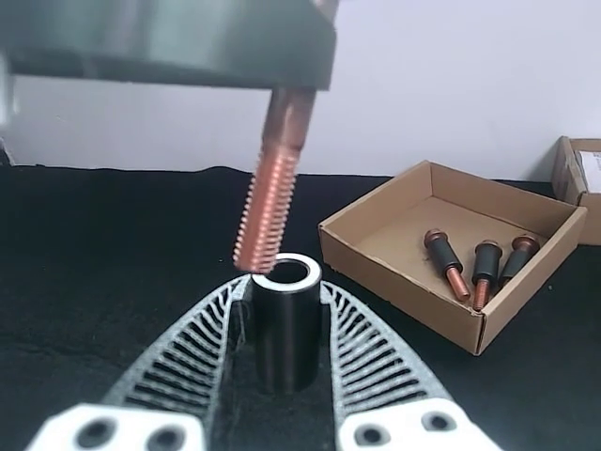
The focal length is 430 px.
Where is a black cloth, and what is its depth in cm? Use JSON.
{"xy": [109, 253], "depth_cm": 47.1}
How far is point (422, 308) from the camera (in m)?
0.302
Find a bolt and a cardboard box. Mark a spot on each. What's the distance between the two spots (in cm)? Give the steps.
Bolt: at (441, 253), depth: about 35.4 cm
Cardboard box: at (372, 240), depth: about 41.0 cm
Gap in the image plane: about 4.8 cm
Depth gap = 41.0 - 35.4 = 5.6 cm
Distance = sqrt(gap in the image plane^2 + depth gap^2) = sqrt(4.8^2 + 5.6^2) = 7.4 cm
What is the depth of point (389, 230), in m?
0.419
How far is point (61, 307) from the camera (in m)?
0.406
